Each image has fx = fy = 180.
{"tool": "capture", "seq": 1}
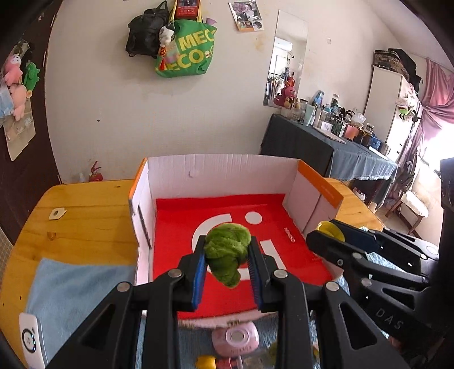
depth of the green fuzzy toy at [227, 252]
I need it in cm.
9.8 cm
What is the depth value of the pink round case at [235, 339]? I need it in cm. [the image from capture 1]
13.8 cm
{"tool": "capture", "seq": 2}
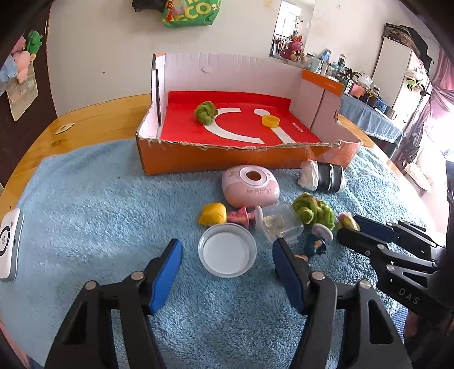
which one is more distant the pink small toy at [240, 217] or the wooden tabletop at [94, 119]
the wooden tabletop
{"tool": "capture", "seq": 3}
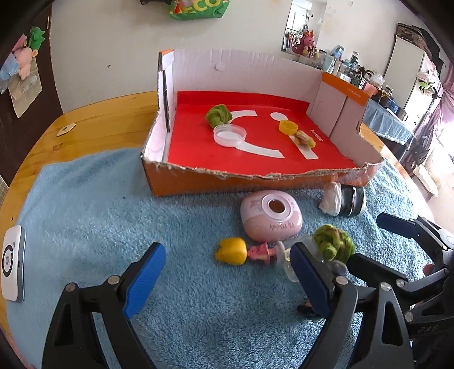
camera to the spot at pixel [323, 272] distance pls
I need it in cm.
7.5 cm
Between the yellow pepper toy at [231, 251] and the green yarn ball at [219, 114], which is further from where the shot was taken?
the green yarn ball
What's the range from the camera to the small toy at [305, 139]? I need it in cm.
21.1 cm
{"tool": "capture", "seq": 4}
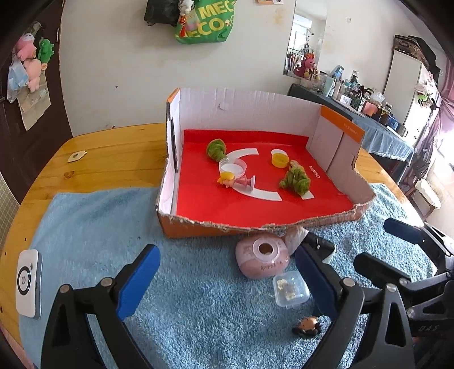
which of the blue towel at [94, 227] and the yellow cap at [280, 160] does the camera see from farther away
the yellow cap
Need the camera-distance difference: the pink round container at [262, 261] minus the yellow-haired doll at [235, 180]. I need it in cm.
-8.4 cm
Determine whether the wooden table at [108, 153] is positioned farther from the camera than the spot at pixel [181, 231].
yes
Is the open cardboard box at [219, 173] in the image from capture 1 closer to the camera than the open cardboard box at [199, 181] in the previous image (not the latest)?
no
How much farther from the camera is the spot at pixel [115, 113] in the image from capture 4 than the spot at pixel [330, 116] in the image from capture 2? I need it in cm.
77.9 cm
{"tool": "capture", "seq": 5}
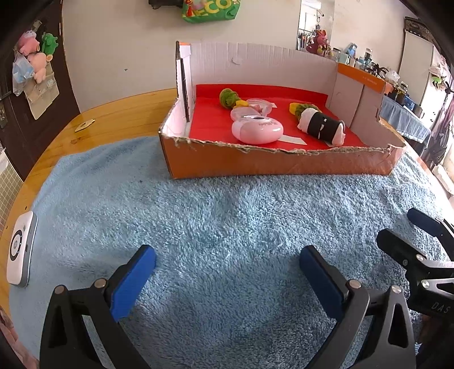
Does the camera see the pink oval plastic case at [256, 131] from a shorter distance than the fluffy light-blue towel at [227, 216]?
no
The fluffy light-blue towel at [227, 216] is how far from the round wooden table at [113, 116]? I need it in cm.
32.3 cm
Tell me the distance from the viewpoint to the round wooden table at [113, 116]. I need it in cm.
27.0 cm
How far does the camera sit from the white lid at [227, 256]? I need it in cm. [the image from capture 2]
11.9 cm
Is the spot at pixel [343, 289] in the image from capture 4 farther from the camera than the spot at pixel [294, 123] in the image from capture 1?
no
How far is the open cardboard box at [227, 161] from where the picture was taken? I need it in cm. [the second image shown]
16.1 cm
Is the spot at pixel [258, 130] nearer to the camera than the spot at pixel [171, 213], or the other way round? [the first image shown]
the spot at pixel [171, 213]
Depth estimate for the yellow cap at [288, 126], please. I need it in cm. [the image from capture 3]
25.4 cm
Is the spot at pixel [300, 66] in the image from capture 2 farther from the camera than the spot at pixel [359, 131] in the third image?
yes
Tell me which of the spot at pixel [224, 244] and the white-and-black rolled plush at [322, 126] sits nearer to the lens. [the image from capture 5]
the spot at pixel [224, 244]
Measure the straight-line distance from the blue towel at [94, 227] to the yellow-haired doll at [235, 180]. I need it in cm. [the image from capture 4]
19.8 cm
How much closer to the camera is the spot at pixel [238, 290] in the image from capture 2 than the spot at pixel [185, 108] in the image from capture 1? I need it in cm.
95.0 cm
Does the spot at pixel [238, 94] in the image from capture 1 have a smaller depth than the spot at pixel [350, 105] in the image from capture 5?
no
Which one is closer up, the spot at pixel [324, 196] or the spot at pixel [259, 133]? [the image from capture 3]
the spot at pixel [324, 196]
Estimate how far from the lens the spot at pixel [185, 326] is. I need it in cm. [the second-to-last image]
11.7 cm
